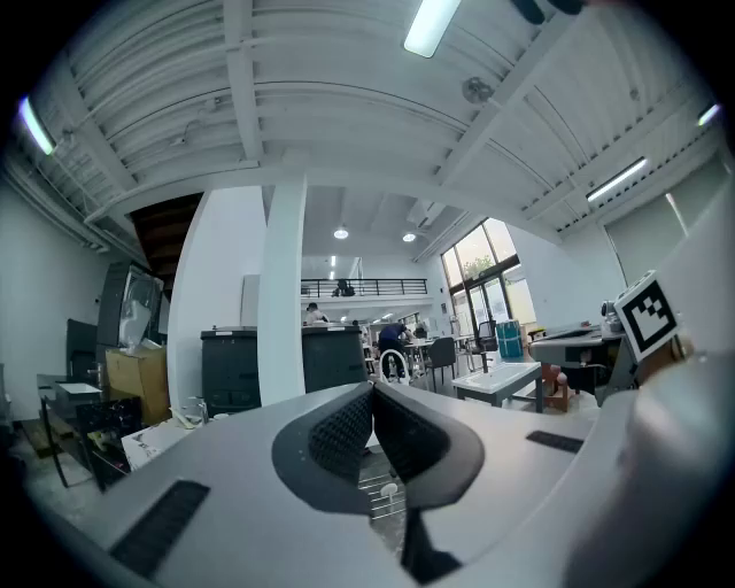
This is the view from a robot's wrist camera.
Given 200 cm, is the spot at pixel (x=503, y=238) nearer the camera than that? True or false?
false
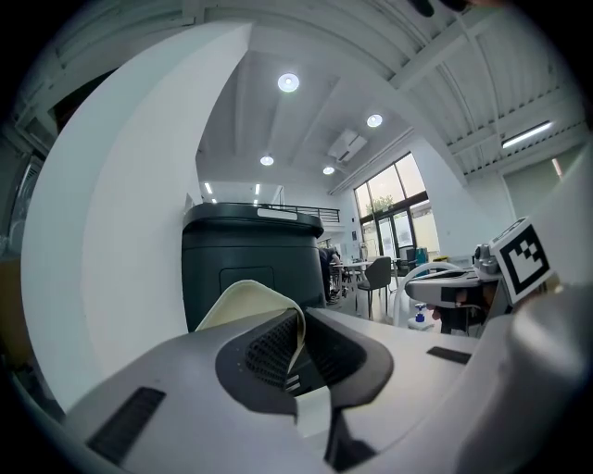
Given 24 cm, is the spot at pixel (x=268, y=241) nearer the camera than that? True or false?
false
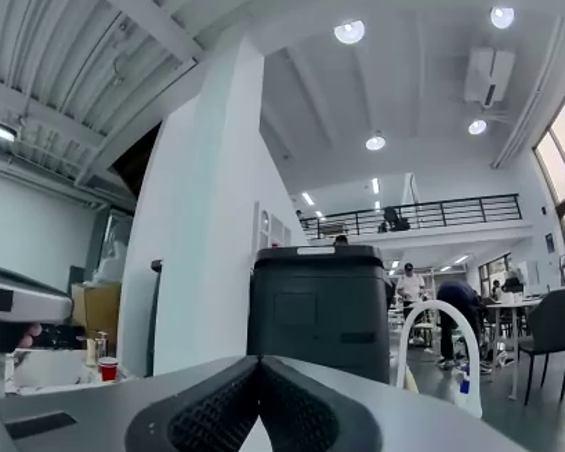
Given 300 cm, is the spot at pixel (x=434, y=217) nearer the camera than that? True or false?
false
